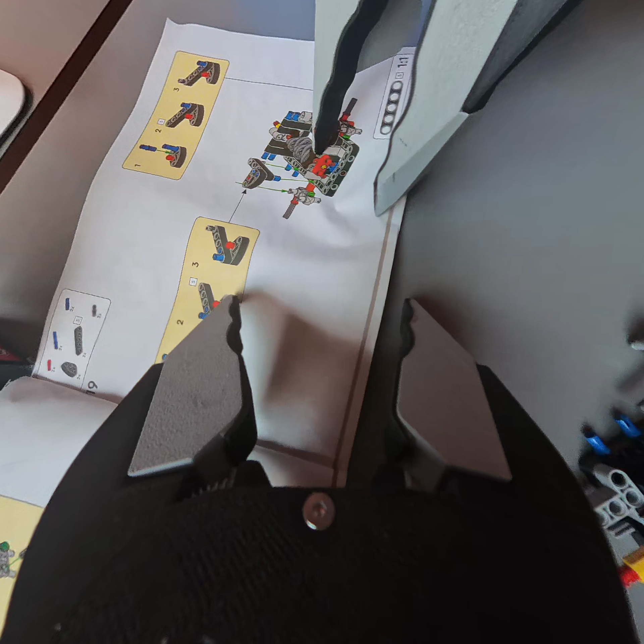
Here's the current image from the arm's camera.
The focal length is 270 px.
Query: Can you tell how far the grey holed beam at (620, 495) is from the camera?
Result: 0.111 meters
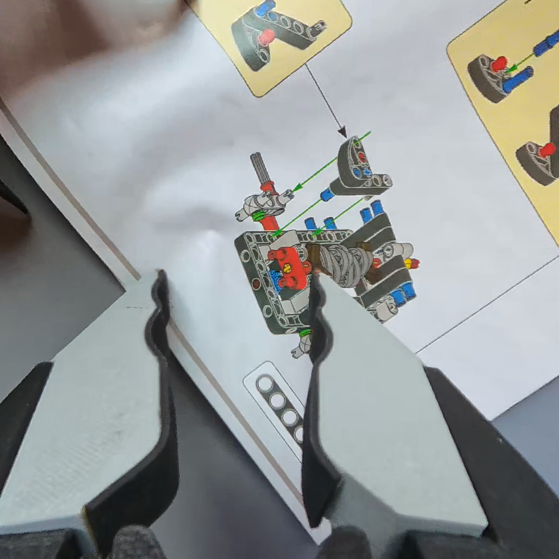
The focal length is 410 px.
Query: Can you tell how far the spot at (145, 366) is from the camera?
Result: 0.088 meters
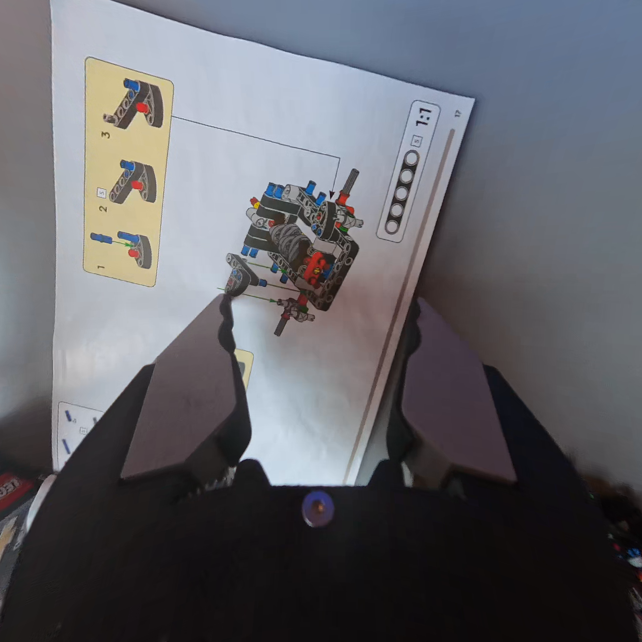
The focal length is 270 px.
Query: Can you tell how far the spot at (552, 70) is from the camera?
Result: 0.124 meters
